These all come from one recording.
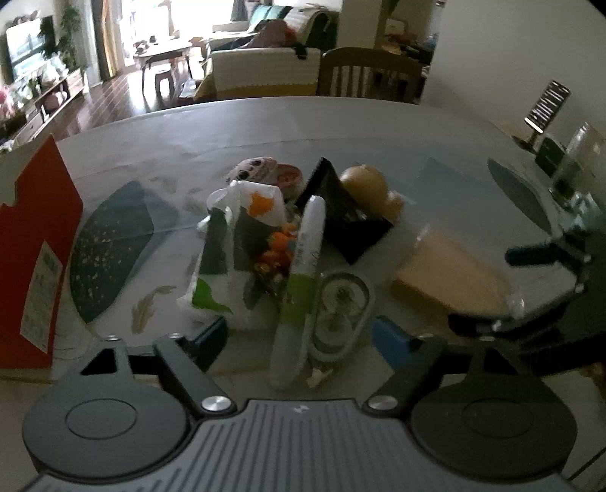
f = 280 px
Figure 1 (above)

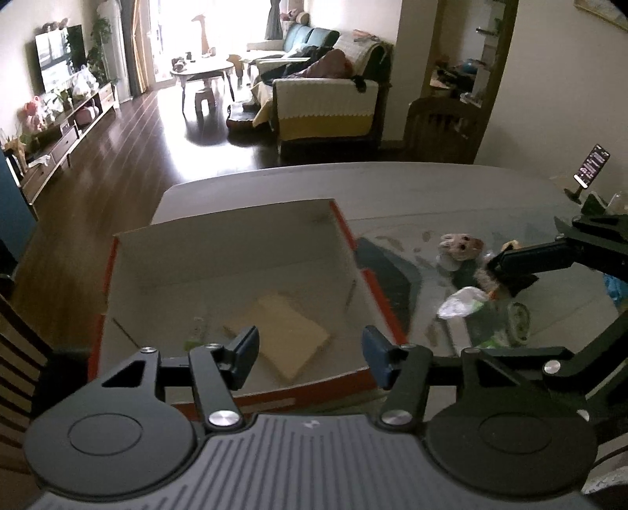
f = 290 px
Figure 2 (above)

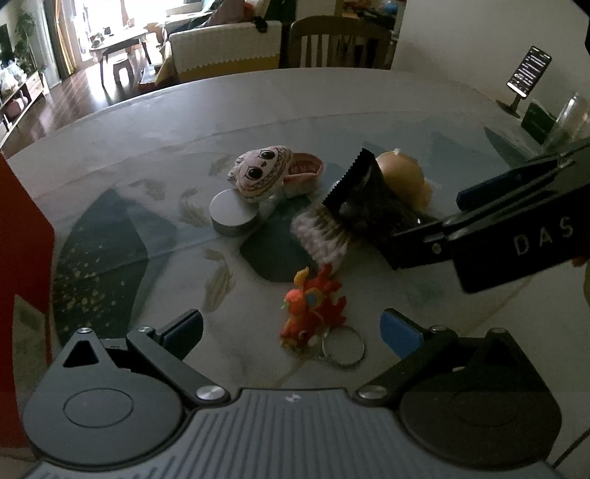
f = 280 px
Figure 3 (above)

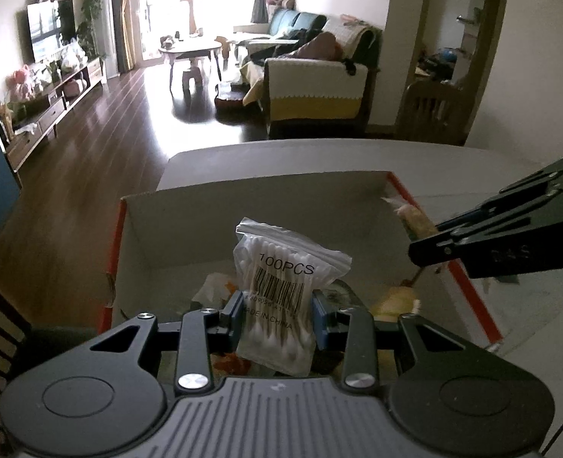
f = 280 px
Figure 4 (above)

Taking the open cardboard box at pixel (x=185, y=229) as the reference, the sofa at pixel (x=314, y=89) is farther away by 1.46 m.
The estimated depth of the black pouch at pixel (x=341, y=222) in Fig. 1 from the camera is 0.24 m.
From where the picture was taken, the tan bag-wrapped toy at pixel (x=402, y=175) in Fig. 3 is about 0.19 m away.
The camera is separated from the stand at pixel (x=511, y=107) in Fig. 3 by 0.49 m.
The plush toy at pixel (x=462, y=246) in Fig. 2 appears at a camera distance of 0.42 m.
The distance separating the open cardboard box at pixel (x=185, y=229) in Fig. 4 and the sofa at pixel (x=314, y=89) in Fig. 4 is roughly 1.76 m.
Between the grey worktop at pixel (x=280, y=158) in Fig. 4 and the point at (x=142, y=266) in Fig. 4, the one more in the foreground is the point at (x=142, y=266) in Fig. 4.
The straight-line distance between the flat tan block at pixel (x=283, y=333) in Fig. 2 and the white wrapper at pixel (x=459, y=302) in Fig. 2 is 0.24 m.
